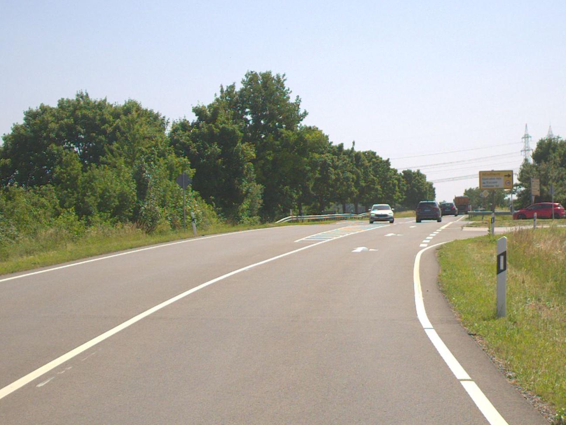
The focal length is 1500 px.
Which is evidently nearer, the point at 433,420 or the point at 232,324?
the point at 433,420

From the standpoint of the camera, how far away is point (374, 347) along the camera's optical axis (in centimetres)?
1576

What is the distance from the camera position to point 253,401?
450 inches

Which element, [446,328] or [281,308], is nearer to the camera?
[446,328]

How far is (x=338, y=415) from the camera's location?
10629mm

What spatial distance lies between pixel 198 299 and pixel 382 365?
941 cm

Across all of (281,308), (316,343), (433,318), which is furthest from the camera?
(281,308)

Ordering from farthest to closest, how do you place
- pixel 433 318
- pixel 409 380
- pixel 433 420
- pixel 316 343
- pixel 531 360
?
pixel 433 318 → pixel 316 343 → pixel 531 360 → pixel 409 380 → pixel 433 420

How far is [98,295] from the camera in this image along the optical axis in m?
23.7

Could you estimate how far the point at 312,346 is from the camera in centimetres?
1573

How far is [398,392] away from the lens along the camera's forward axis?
39.2ft

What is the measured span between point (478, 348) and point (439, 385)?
10.1ft

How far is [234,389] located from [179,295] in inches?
472

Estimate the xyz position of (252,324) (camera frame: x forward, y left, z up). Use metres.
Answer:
(18.49, 0.38, -1.37)

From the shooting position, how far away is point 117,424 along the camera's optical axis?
1022cm

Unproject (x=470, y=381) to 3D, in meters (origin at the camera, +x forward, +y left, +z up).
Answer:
(12.66, -1.59, -1.42)

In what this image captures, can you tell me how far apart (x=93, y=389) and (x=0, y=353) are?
3.09 meters

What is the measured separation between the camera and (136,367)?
13731mm

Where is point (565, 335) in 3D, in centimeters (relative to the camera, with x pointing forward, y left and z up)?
(1750, -332, -143)

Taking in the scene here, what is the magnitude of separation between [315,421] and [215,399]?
131 centimetres

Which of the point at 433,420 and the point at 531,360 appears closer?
the point at 433,420

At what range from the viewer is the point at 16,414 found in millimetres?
10592

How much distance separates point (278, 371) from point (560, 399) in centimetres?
283
